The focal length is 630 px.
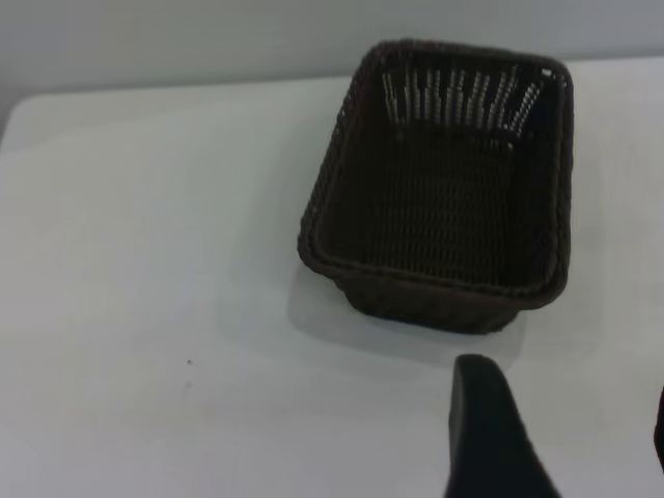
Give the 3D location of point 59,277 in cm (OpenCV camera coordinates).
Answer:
(-24.8, 1.9, 56.9)

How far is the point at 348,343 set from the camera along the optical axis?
1.745 feet

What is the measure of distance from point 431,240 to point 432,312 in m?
0.10

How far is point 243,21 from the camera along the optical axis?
703mm

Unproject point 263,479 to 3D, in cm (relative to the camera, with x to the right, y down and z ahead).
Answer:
(-5.5, 16.2, 46.3)

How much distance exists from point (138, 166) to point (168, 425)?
0.955 ft

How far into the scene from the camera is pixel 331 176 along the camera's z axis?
20.45 inches

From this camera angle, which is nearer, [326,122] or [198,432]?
[198,432]

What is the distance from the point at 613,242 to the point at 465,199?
0.464 feet

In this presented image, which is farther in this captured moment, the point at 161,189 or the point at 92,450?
the point at 161,189

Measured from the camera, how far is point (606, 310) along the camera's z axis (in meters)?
0.55

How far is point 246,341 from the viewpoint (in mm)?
532

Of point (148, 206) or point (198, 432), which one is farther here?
point (148, 206)

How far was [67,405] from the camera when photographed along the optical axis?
0.49m

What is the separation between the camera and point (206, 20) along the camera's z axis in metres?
0.70

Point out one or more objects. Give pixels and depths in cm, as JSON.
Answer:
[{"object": "basket", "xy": [445, 197], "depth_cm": 61.4}]

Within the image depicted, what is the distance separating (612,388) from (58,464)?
42.6cm

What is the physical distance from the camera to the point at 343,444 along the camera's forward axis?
0.48 metres
